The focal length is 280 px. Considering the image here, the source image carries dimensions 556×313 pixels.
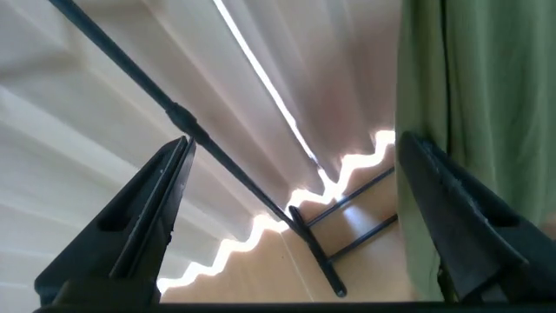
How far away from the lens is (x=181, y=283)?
1213 millimetres

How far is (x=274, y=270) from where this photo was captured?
1092 millimetres

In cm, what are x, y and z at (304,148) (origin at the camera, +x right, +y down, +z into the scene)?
(9.8, -2.4, 92.7)

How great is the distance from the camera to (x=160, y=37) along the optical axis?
0.53m

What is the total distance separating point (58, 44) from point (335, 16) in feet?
1.81

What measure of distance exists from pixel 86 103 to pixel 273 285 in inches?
34.31

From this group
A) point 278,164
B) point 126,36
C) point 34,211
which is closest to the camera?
point 126,36

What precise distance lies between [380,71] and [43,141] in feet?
2.80

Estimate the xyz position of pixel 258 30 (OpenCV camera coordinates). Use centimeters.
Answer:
(-3.4, -26.5, 59.6)

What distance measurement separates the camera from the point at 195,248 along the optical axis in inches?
42.17

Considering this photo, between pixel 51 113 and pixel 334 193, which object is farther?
pixel 334 193

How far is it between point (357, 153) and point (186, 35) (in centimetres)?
75.8

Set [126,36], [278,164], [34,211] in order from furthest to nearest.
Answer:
[278,164] > [34,211] > [126,36]

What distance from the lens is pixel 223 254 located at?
119.8 cm

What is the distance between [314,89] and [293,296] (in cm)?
73.7

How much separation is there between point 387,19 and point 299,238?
81.1 centimetres

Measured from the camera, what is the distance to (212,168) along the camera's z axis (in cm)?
84.7

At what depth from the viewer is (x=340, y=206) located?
1146mm

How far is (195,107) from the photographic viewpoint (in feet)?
2.21

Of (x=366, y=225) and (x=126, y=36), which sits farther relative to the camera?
(x=366, y=225)

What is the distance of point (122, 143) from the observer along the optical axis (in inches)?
25.76

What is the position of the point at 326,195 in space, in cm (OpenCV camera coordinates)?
(21.8, 16.7, 118.6)

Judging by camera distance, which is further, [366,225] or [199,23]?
[366,225]
